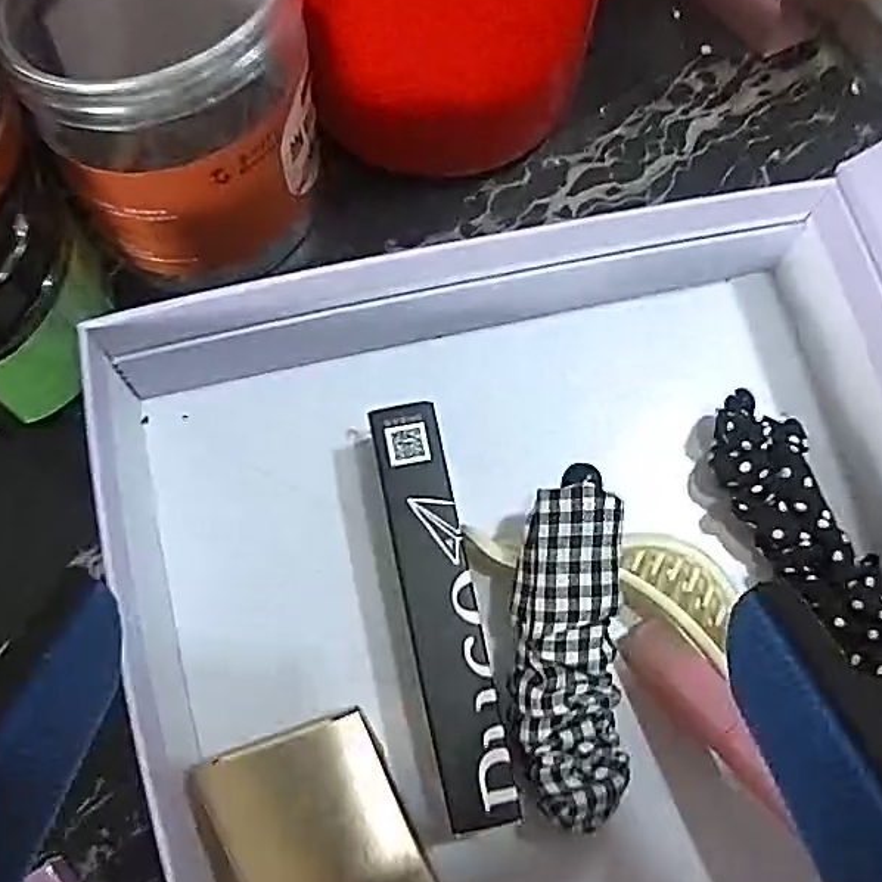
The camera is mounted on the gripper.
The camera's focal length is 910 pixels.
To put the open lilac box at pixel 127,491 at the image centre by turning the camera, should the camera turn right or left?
Left
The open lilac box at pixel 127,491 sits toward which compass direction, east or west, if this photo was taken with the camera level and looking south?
East
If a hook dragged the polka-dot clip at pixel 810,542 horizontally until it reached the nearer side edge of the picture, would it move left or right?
Right
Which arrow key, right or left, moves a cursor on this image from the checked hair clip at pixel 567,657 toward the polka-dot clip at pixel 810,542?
Right
